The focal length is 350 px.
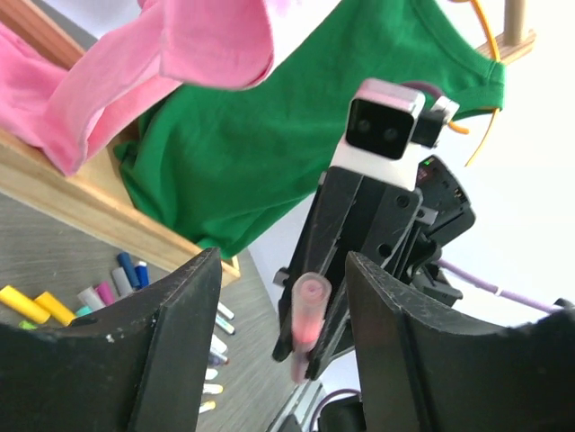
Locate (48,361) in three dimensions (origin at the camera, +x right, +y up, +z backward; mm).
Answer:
(-32, -19, -46)

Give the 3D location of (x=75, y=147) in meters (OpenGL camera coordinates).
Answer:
(-0.179, 0.059, -0.294)

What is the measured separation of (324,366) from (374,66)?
0.353 metres

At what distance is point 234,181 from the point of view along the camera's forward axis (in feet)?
1.497

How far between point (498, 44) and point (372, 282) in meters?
0.536

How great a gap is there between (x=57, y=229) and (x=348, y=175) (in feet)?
0.982

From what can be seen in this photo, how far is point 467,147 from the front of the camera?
0.721 m

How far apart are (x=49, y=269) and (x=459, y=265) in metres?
0.699

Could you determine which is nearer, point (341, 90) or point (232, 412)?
point (341, 90)

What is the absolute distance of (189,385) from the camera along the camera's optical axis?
0.101 metres

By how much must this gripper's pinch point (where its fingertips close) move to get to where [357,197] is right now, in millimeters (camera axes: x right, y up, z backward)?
(46, 30, -75)

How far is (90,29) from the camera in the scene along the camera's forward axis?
0.607m

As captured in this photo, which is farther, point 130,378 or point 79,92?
point 79,92

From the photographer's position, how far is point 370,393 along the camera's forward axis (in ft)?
0.344

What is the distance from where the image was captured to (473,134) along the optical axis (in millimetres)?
719

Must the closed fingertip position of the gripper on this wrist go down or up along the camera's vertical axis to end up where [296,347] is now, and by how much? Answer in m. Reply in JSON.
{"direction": "down", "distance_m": 0.044}

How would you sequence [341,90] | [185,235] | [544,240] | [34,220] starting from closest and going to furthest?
[34,220], [341,90], [185,235], [544,240]

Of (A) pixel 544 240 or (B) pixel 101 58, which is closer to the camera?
(B) pixel 101 58

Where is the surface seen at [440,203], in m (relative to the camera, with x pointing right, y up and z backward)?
(0.124, 0.011, -0.285)

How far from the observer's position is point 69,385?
0.167ft

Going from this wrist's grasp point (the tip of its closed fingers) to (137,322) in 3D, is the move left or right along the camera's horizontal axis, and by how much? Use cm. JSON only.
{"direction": "left", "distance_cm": 2.8}

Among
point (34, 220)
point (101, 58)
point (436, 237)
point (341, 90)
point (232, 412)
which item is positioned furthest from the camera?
point (232, 412)

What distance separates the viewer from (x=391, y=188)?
216 mm

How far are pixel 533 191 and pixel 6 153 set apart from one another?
818 millimetres

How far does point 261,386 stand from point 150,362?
541 mm

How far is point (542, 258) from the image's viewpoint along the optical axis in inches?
26.62

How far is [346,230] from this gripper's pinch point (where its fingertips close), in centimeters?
8.0
